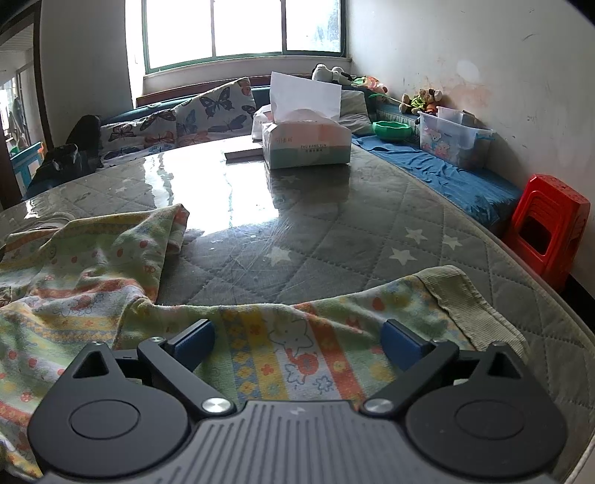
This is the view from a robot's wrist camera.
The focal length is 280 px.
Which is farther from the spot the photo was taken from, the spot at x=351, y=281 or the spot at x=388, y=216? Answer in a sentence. The spot at x=388, y=216 sits farther back.
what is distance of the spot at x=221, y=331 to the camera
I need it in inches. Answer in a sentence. It's roughly 6 inches from the lens.
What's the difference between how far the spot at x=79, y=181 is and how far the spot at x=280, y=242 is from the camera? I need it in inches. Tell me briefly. Just about 8 inches.
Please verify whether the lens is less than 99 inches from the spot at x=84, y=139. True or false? true
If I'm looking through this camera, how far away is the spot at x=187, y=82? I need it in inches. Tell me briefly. Looks like 80 inches.
